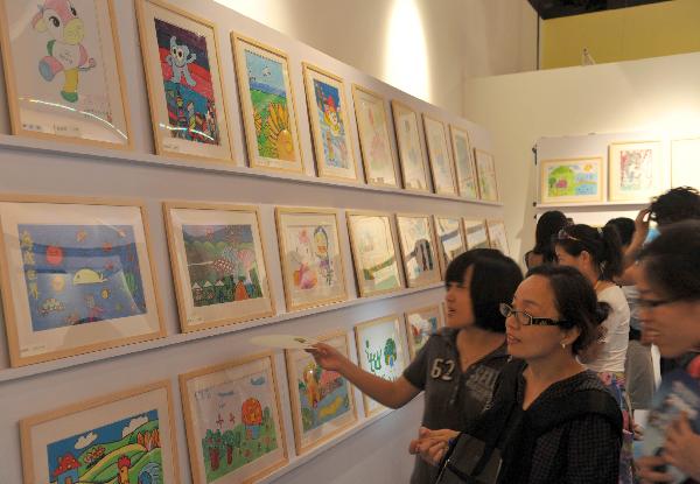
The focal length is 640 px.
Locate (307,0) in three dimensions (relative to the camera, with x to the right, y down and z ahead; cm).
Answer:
(-22, -125, 333)

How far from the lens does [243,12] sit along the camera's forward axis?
2.79m

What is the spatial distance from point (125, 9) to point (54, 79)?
1.20 ft

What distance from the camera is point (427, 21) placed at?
5047mm

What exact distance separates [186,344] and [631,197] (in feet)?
16.3

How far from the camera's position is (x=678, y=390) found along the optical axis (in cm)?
130

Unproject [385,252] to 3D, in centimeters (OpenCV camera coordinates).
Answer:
(18, 5, 327)

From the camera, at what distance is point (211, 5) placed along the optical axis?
2.23 metres

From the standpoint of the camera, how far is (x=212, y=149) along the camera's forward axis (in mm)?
2170

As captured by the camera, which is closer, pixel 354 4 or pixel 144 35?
pixel 144 35

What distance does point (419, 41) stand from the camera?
4.91 meters

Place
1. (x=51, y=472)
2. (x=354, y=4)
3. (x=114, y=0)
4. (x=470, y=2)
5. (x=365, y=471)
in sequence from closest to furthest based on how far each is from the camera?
(x=51, y=472), (x=114, y=0), (x=365, y=471), (x=354, y=4), (x=470, y=2)

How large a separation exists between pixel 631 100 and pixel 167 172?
516 centimetres

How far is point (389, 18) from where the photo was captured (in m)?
4.34

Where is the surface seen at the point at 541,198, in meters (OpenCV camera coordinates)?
(1.82, -0.41, 6.12)

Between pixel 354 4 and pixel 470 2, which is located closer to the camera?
pixel 354 4

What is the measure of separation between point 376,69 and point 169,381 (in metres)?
2.81

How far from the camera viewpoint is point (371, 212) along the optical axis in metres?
3.17

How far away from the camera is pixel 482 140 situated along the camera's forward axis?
5141mm

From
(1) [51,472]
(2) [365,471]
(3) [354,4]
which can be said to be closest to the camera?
(1) [51,472]

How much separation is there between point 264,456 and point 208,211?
890 mm

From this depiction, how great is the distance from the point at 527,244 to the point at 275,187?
4320mm
